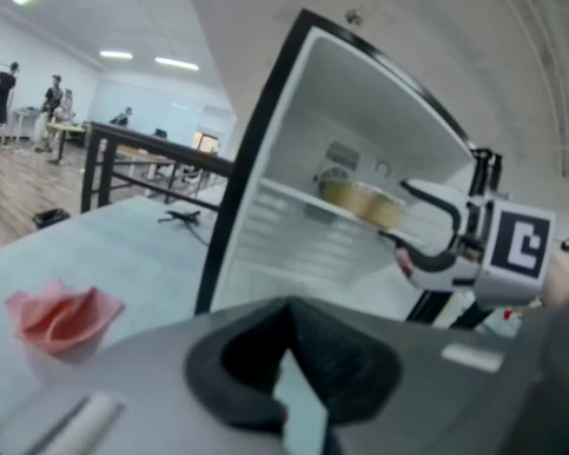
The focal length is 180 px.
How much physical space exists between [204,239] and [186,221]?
12.3 cm

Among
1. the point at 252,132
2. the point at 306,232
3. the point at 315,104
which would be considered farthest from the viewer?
the point at 306,232

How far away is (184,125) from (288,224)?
4340mm

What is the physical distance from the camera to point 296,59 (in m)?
0.14

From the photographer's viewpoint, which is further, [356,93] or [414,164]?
[414,164]

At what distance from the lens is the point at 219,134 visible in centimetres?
350.1

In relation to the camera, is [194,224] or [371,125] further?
[194,224]

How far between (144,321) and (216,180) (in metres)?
3.70

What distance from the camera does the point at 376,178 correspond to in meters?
0.40

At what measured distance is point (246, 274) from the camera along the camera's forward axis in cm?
36.2

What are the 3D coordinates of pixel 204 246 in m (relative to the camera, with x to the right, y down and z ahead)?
(-0.233, 0.059, 0.495)

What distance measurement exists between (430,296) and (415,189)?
0.24m

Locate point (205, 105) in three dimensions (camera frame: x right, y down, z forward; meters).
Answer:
(-1.787, -2.700, 3.241)

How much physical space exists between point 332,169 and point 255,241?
0.24m

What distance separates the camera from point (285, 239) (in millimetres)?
416

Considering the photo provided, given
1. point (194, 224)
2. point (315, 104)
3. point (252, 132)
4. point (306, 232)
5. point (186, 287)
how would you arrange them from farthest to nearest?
point (194, 224) > point (306, 232) > point (186, 287) > point (315, 104) > point (252, 132)

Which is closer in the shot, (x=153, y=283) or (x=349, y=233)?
(x=153, y=283)

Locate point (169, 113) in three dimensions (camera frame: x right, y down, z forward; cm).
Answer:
(-266.9, -255.0, 315.6)

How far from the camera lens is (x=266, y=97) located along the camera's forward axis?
14.7 cm

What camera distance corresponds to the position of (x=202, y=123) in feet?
11.06

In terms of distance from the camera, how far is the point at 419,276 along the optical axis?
15.6 centimetres

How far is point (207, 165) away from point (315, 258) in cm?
65.2

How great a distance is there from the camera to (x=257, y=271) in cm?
38.9
